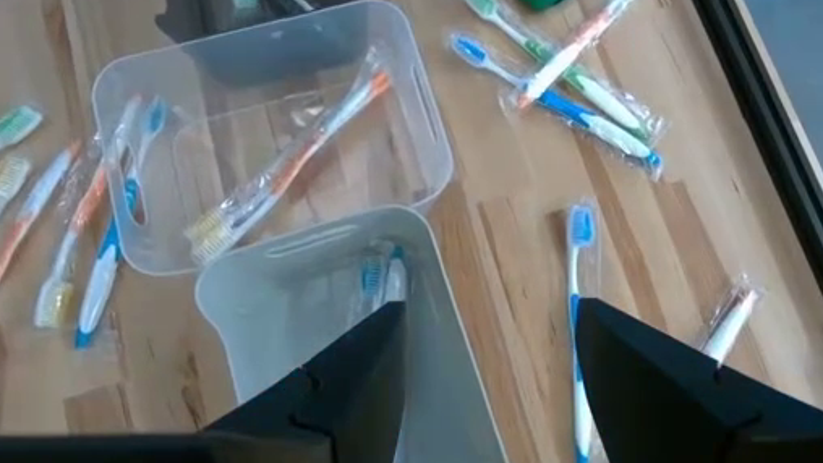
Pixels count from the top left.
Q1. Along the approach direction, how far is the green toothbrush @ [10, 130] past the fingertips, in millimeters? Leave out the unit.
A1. 281

